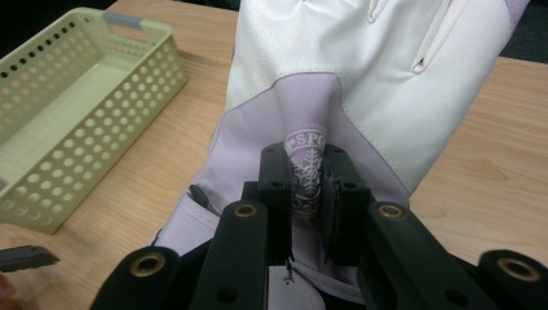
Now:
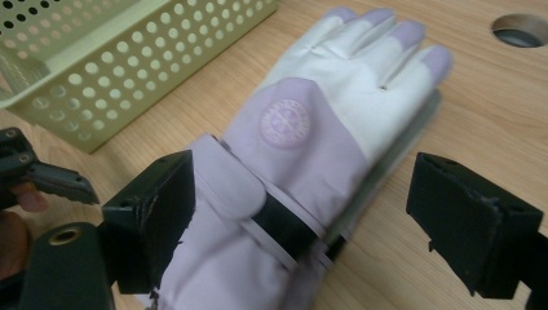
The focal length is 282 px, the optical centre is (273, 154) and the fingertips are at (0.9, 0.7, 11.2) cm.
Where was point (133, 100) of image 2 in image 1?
[84, 180]
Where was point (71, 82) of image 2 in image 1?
[30, 181]
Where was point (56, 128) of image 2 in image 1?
[20, 221]
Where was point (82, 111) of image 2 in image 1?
[42, 201]
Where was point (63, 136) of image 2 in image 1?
[27, 225]
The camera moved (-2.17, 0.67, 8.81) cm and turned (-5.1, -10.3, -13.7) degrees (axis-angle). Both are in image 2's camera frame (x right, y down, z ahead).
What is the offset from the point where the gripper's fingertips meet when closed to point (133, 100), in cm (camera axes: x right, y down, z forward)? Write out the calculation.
In image 1: (84, 180)
Lens distortion: small, but the point shifts too little to triangulate reliably
Depth by eye ≈ 26.6 cm
Right of the camera = (x - centre x) * depth / focal length = (133 - 273) * 26.6 / 282 = -13.2 cm
Down from the camera = (y - centre y) * depth / focal length = (100 - 154) * 26.6 / 282 = -5.1 cm
Offset = (right, down, depth) - fingertips = (-13.2, -5.1, 26.6) - (0.9, 0.7, 11.2) = (-14.1, -5.8, 15.4) cm
Between the fingers? no
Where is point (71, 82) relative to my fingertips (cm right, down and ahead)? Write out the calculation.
In image 1: (30, 181)
Lens distortion: small
Without the rotation = (30, 181) rotated by (5.1, 10.3, 13.7) degrees = (109, 108)
Shift in x = 109 - 71 = 38 px
Pixels from centre = 109 - 273 = -164 px
Depth = (focal length * move right - pixels from centre * move ahead) / shift = (282 * (-2.17) - (-164) * 8.81) / 38 = (-611.94 - (-1444.84)) / 38 = 832.9 / 38 = 21.9 cm
Right of the camera ≈ -15.9 cm
Down from the camera ≈ -5.7 cm
Offset = (right, down, depth) - fingertips = (-15.9, -5.7, 21.9) - (0.9, 0.7, 11.2) = (-16.8, -6.4, 10.7) cm
Between the fingers? no
